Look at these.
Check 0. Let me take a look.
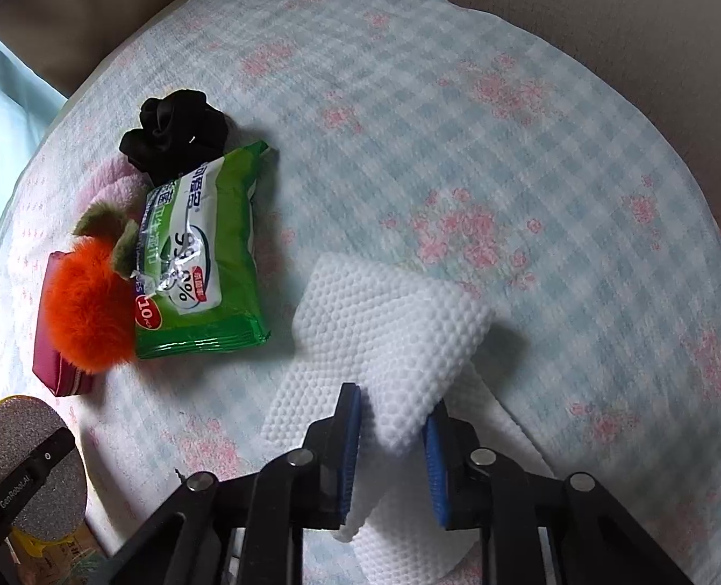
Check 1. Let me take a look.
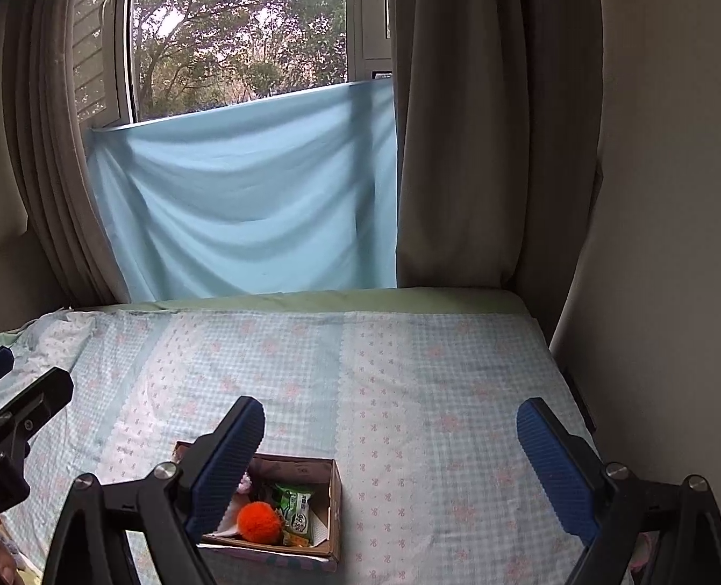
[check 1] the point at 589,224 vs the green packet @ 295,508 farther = the point at 589,224
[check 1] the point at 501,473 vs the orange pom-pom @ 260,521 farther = the point at 501,473
